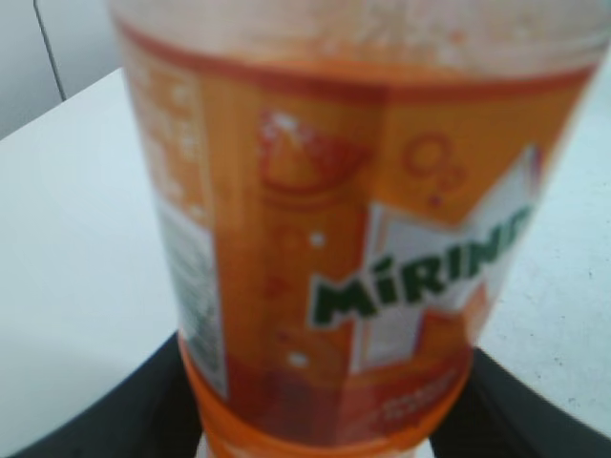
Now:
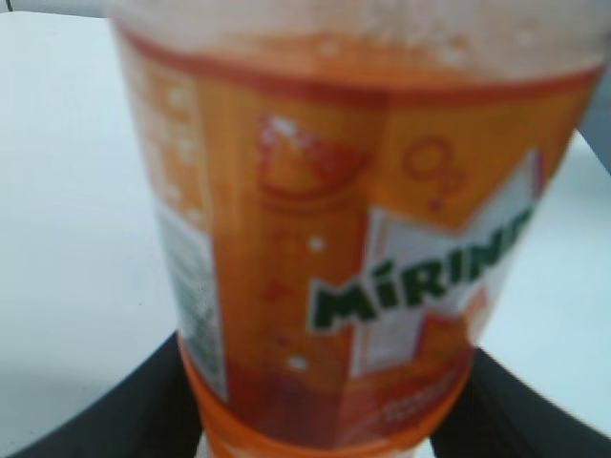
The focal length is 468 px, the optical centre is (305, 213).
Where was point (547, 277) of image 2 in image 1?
out of view
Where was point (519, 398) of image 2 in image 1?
on the gripper
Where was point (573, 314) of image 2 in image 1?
out of view
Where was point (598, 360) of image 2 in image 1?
out of view
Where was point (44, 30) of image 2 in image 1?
out of view
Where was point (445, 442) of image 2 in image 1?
on the gripper
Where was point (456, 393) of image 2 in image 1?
on the gripper
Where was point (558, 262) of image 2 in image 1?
out of view
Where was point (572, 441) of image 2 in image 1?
on the gripper
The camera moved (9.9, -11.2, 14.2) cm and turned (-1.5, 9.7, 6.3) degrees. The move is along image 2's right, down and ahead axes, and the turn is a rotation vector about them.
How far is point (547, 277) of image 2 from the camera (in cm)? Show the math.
Same point in image 1: out of view, so can't triangulate
Estimated depth ~ 24.4 cm
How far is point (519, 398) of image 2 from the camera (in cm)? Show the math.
Same point in image 1: it moves with the camera, so can't triangulate
Estimated depth ~ 8.2 cm
